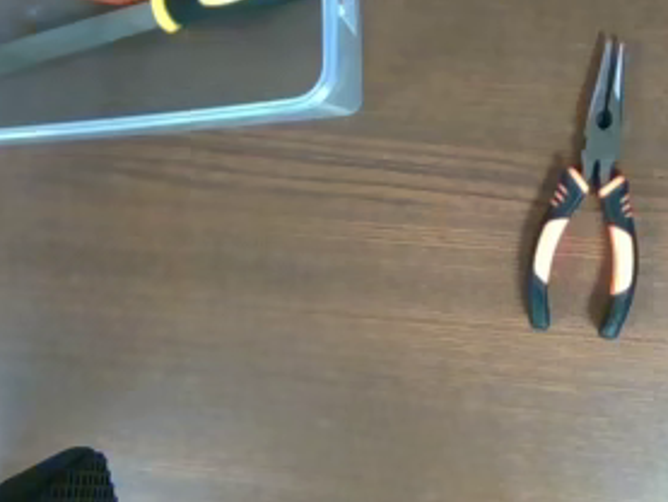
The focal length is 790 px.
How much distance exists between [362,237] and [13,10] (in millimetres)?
266

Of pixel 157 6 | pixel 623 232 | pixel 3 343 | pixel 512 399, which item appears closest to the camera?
pixel 623 232

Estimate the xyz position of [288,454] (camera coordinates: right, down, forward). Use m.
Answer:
(-0.024, 0.120, 0.483)

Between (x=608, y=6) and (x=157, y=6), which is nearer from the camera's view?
(x=608, y=6)

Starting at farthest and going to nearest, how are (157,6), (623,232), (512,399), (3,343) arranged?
(3,343) → (157,6) → (512,399) → (623,232)

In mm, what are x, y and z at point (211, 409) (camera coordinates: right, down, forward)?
(-70, 94, 497)

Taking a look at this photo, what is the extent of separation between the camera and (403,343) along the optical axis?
0.463 m

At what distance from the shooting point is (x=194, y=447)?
0.500 m

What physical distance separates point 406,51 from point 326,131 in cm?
6.7

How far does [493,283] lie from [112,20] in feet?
0.924

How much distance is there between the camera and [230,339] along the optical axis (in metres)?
0.493

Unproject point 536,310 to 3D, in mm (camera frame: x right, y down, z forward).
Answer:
(114, 33, 429)

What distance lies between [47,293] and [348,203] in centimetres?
19.7

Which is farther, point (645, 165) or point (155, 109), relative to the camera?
point (155, 109)

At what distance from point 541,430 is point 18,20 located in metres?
0.409

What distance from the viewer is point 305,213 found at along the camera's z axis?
47.8cm

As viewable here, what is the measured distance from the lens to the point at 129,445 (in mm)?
512

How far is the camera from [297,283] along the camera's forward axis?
480 millimetres

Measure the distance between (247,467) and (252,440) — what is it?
0.016 meters

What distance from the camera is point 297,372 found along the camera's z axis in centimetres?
48.1

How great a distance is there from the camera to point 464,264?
45.2cm

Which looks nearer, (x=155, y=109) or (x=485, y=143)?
(x=485, y=143)

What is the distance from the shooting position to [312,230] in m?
0.477
